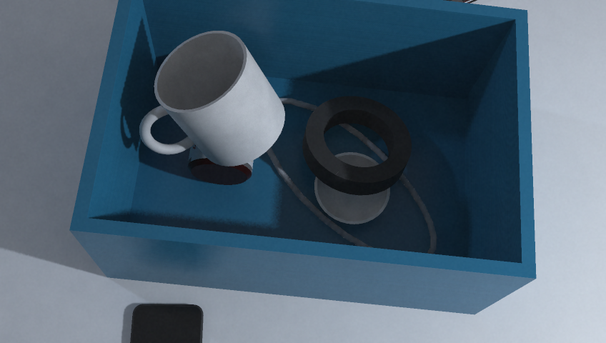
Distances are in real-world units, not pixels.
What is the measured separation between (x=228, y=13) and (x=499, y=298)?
378 mm

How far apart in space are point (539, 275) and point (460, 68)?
0.777 feet

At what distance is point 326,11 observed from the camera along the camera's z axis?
2.277ft

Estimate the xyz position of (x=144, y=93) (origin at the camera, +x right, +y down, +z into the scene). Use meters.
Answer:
(-0.168, -0.083, 0.765)

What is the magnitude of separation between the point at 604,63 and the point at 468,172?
241mm

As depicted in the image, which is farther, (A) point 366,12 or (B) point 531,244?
(A) point 366,12

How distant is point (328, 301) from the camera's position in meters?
0.74

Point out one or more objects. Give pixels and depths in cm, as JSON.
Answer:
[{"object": "mug", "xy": [225, 118], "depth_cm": 62.6}]

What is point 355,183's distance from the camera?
0.73 metres

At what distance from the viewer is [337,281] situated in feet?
2.16

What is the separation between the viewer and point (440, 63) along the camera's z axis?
76.7 centimetres

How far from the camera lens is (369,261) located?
0.59 meters

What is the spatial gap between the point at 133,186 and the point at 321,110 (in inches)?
8.45

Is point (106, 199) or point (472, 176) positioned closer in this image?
point (106, 199)

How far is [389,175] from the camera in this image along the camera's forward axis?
0.74 m

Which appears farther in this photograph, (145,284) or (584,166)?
(584,166)

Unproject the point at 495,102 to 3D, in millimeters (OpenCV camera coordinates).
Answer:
(191, -68, 715)

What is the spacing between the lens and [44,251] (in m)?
0.74
